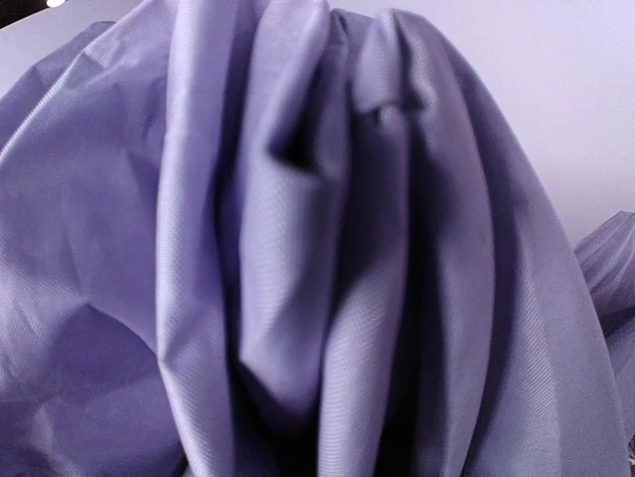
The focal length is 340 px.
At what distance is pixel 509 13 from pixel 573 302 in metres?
0.48

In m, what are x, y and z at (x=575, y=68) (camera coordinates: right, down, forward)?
(0.347, -0.222, 0.307)

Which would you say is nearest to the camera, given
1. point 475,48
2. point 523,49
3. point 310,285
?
point 310,285

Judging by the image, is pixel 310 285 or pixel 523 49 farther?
pixel 523 49

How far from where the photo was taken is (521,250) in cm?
6.2

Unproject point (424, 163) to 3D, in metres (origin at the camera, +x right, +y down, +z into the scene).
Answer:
(0.021, -0.014, 0.060)

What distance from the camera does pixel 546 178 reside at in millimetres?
423

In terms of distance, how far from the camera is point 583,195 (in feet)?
1.25

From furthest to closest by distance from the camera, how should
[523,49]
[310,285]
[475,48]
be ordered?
[475,48]
[523,49]
[310,285]

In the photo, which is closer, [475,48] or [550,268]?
[550,268]

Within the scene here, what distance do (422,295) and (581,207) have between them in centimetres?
50.7

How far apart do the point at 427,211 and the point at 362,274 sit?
0.057 feet

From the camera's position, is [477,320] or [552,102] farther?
[552,102]

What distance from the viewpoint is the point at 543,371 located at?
59 millimetres

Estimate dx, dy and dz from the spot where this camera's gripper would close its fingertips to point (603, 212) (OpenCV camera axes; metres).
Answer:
(0.426, -0.091, 0.267)

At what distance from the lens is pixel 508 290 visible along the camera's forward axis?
63 mm

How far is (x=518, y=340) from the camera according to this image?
0.06m

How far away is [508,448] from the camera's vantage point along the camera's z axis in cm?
6.1

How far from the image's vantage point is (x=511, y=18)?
0.34m

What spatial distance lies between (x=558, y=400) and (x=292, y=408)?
0.06 m

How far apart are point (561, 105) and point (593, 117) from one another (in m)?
0.05

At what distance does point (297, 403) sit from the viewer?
6.2 centimetres

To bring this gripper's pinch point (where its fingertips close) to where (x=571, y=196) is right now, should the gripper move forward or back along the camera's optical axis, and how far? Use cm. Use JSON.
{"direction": "forward", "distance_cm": 30.6}

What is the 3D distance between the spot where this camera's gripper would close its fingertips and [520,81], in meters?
0.50

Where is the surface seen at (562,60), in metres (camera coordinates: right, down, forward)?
(0.333, -0.235, 0.317)
